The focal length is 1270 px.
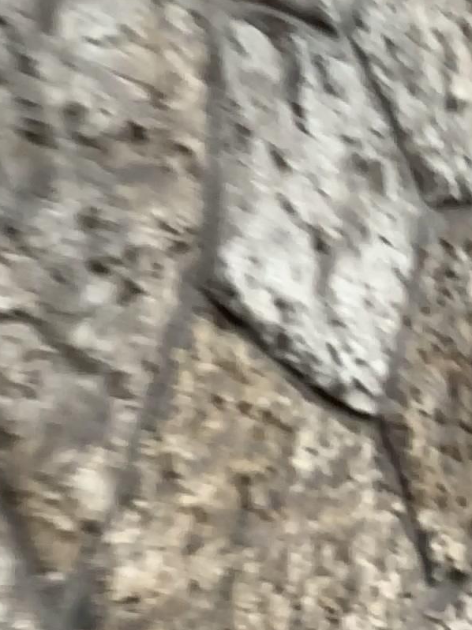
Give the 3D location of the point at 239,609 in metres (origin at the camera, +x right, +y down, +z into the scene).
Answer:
(0.00, 0.25, 1.06)

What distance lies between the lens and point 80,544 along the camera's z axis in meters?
0.91

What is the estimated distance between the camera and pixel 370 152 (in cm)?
126

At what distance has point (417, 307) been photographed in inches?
52.1

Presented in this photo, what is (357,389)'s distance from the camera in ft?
4.04

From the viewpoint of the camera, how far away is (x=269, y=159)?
3.70 ft

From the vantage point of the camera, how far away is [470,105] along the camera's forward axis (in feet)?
4.67

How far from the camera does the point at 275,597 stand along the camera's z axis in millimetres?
1103

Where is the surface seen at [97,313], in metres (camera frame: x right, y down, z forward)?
(-0.10, 0.00, 0.94)

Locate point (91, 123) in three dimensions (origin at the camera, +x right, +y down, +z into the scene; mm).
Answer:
(-106, -141, 937)

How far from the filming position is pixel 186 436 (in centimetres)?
102

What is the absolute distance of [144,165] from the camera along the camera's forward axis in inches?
38.7
